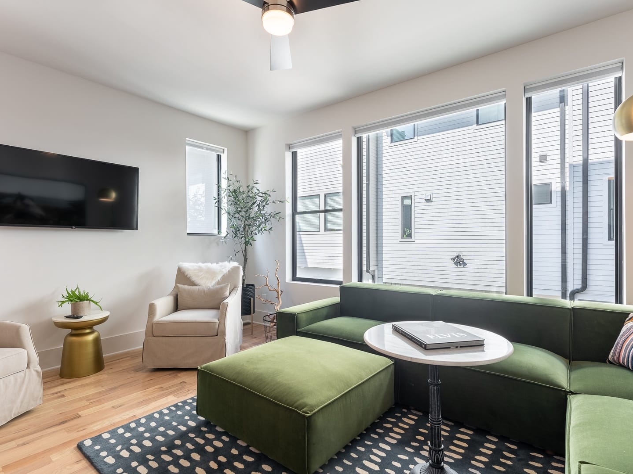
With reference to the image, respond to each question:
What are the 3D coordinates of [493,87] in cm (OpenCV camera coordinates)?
(150, -127, 288)

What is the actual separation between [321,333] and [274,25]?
205 cm

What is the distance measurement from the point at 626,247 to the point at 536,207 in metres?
0.63

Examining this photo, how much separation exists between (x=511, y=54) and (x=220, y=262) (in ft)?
12.4

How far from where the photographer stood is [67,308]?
3142mm

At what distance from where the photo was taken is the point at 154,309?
3.02 metres

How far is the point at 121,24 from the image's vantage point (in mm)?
2408

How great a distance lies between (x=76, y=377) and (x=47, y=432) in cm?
90

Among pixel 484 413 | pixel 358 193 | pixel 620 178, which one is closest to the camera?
pixel 484 413

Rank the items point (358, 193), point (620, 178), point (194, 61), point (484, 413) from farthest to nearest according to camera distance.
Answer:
1. point (358, 193)
2. point (194, 61)
3. point (620, 178)
4. point (484, 413)

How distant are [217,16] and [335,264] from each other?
8.78ft

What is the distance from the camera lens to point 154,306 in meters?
3.03

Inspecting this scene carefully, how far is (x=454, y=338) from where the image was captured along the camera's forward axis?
59.2 inches

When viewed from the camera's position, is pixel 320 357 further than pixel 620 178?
No

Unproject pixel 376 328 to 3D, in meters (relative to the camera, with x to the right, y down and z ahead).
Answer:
(0.32, 0.49, 1.83)

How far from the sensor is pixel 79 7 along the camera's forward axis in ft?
7.30

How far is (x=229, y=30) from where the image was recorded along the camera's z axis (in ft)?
8.21

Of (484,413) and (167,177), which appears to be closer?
(484,413)

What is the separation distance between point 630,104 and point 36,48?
13.0 ft

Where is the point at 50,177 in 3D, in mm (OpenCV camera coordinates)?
(-2336, -522, 2958)

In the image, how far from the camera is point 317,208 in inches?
166

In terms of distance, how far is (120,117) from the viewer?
349 centimetres

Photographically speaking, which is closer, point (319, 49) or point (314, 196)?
point (319, 49)
